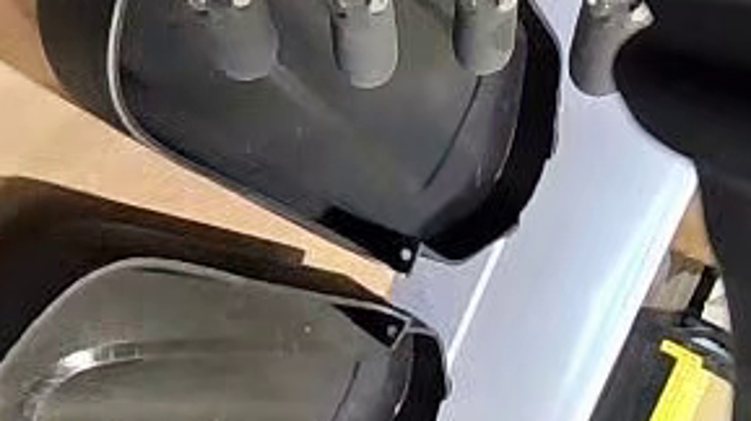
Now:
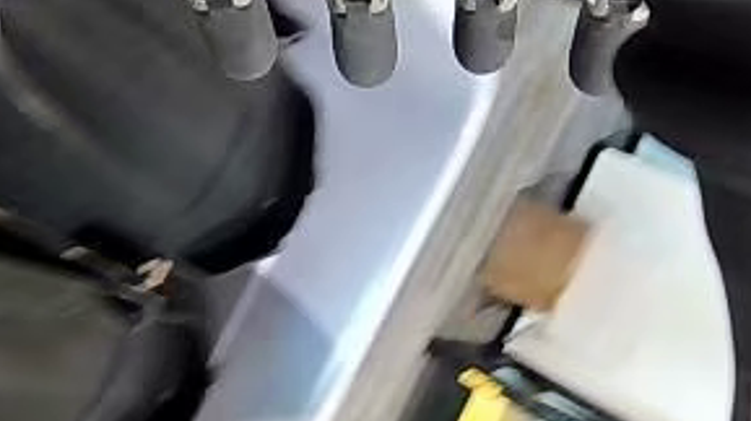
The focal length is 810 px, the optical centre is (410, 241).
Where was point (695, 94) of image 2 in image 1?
on the gripper
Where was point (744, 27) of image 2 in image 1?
on the gripper
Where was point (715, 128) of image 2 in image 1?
on the gripper
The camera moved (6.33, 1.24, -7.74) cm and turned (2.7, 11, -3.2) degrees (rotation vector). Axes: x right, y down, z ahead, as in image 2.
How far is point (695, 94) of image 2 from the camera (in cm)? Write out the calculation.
Match in image 1: it moves with the camera, so can't triangulate
Estimated depth ≈ 6.3 cm
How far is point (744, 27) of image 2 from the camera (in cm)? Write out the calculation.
Match in image 1: it moves with the camera, so can't triangulate
Estimated depth ≈ 5.8 cm
